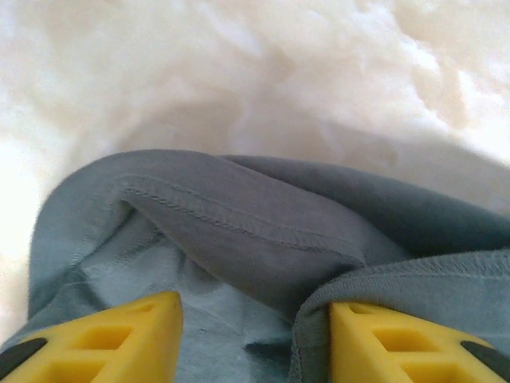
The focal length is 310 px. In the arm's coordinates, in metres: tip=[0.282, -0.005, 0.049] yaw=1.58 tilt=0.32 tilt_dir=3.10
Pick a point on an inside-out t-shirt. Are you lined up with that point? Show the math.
Inside-out t-shirt: at (239, 215)
Going straight down, the gripper lands at: (252, 308)
Error right in the picture ~ -0.004 m
Error up in the picture ~ 0.029 m
Picture right, in the arm's axes = (cos(yaw), sin(yaw)) = (cos(1.58), sin(1.58)) = (-0.009, 1.000)
Picture up, in the arm's axes = (-sin(yaw), cos(yaw)) = (-1.000, -0.009)
Move = error right * picture right + error up * picture up = -0.004 * (-0.009, 1.000) + 0.029 * (-1.000, -0.009) = (-0.029, -0.004) m
Goal = tip + move = (0.282, -0.005) + (-0.029, -0.004) = (0.253, -0.009) m
Length of the move = sqrt((-0.029)**2 + (-0.004)**2) = 0.029 m
Lined up (within 0.02 m)? 0.029 >= 0.02, so no
